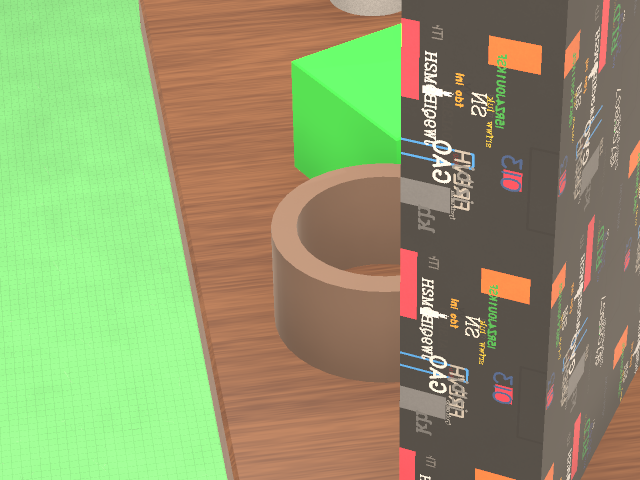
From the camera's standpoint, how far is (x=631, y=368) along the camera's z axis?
86.3 centimetres

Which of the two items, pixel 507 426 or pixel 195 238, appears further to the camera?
pixel 195 238

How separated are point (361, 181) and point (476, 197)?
8.75 inches

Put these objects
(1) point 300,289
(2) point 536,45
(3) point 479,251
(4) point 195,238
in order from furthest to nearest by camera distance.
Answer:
1. (4) point 195,238
2. (1) point 300,289
3. (3) point 479,251
4. (2) point 536,45

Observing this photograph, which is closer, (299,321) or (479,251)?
(479,251)

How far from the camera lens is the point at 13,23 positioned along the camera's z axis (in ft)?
8.01

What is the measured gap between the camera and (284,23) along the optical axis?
1133 millimetres

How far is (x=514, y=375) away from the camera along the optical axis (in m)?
0.73

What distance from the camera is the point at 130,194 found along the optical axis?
84.02 inches

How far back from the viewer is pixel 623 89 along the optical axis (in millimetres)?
736

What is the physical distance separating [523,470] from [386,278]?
0.13 meters

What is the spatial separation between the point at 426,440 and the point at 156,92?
38.1 cm

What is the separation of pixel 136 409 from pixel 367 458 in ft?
3.38

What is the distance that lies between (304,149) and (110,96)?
1.33m

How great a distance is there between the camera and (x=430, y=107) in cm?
68.5

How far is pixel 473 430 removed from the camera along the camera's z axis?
75.6 centimetres

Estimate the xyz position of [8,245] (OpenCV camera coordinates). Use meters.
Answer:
(-0.314, 0.006, 2.062)

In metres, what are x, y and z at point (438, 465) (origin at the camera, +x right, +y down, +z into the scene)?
(0.045, 0.085, 0.773)

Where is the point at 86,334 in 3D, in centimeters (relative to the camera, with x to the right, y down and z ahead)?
(-22.1, 8.9, 193.9)

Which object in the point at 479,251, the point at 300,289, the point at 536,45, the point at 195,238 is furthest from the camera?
the point at 195,238

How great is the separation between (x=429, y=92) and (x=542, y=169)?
4.5cm

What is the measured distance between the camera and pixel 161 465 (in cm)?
178.3

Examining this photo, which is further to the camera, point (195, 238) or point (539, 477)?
point (195, 238)
